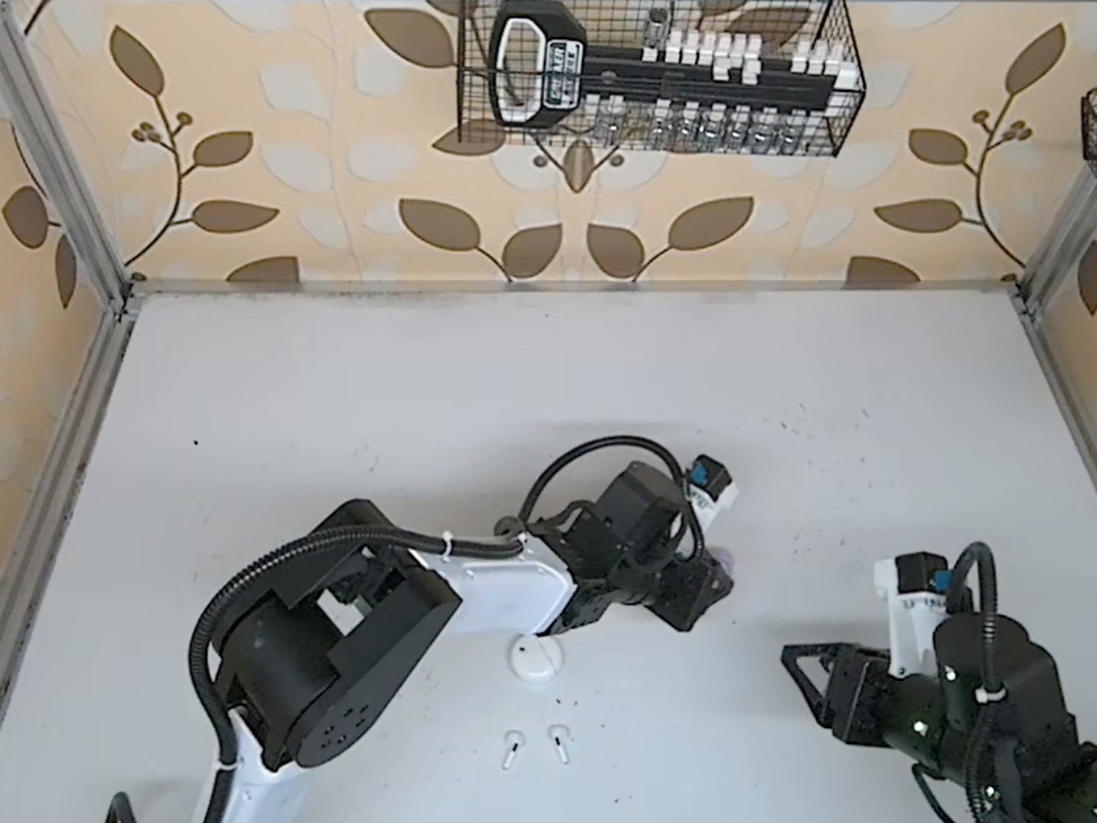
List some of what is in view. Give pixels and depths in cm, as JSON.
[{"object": "black tool rack with handle", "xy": [544, 67], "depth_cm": 84.7}]
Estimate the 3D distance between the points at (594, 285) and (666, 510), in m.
0.54
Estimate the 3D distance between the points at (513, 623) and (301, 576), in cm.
18.3
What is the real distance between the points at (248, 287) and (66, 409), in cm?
26.5
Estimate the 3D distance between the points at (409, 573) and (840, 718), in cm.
34.6
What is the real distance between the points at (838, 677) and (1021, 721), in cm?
14.9
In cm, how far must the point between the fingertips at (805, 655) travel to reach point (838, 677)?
8.7
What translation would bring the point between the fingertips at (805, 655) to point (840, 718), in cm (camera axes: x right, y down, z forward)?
-0.7, 1.6, -10.6
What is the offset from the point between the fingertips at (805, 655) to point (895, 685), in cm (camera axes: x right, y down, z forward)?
3.4, -0.7, -10.3
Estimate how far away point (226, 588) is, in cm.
49.2
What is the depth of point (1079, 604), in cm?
94.9
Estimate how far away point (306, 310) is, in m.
1.22
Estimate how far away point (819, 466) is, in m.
1.06
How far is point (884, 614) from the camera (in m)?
0.72
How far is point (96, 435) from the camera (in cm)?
110.7
